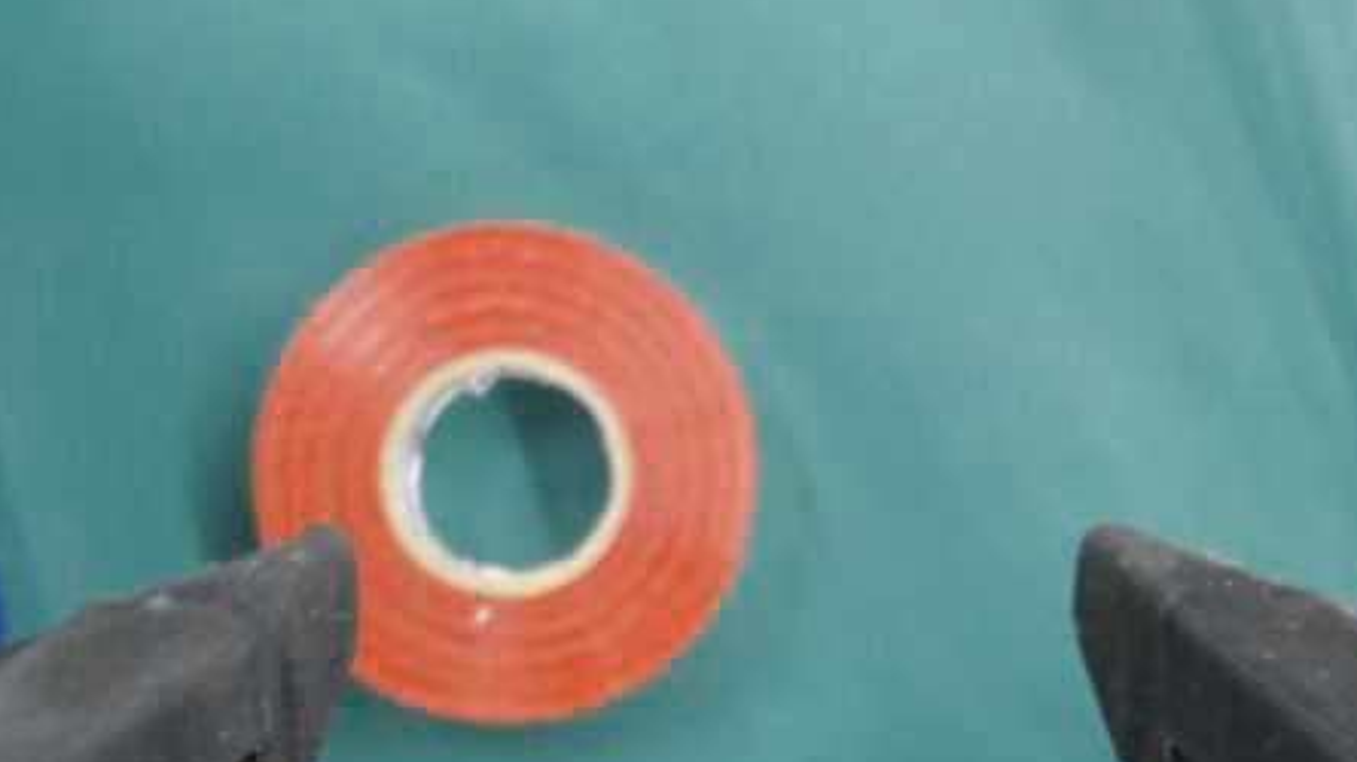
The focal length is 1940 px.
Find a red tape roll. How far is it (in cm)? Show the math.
Pixel: (452, 312)
Opposite edges: (370, 263), (652, 676)
Apparent size = √((652 − 370)² + (676 − 263)²) = 500 px
Physical size ≈ 7.6 cm
Depth = focal length × physical size / apparent size = 1940 × 7.6 / 500 = 29.5 cm
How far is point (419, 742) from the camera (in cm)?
31.2
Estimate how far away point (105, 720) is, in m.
0.112
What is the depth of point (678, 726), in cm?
31.3
